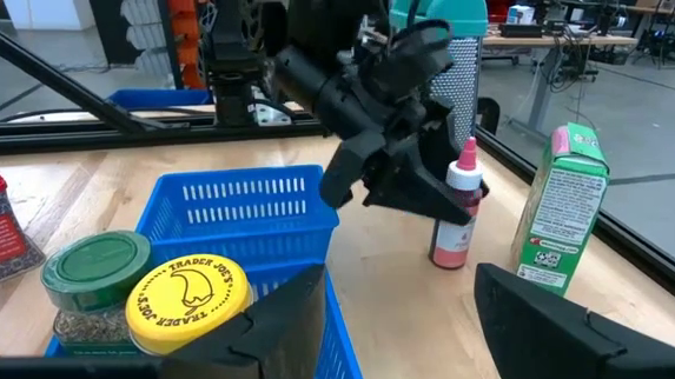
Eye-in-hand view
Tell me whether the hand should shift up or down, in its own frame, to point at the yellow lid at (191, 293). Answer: Down.
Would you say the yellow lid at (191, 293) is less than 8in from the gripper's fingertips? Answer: Yes.
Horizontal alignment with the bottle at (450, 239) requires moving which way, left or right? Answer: Right.
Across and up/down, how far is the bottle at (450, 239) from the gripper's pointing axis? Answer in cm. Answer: Right by 6.4cm / down by 7.9cm.
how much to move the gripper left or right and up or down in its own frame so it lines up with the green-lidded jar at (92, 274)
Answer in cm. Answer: Left by 13.1cm / down by 2.7cm.
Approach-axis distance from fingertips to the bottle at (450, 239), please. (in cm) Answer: About 20.6cm.
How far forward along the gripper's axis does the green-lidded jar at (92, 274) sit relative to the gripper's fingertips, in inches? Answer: About 2.0in.
